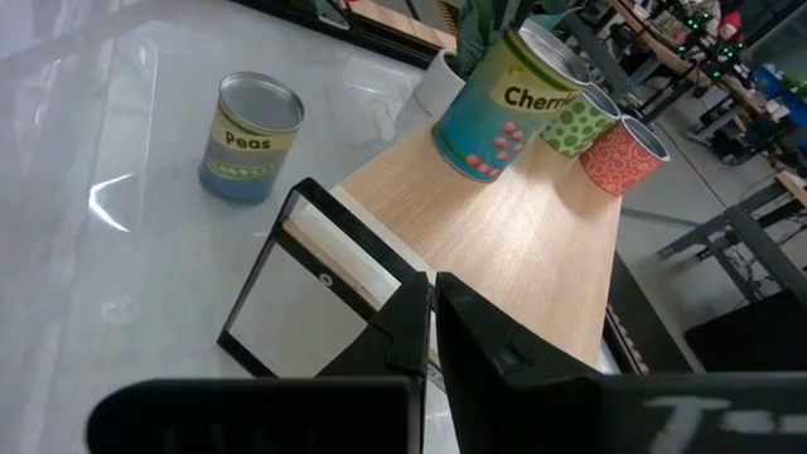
How wide does the hand have to open to take the red can near (623,157), in m?
Answer:
0.058 m
If you measured straight from the green-dotted can near (589,117) to the red can near (623,157) with a ruler, what would you get, in m?
Answer:
0.053 m
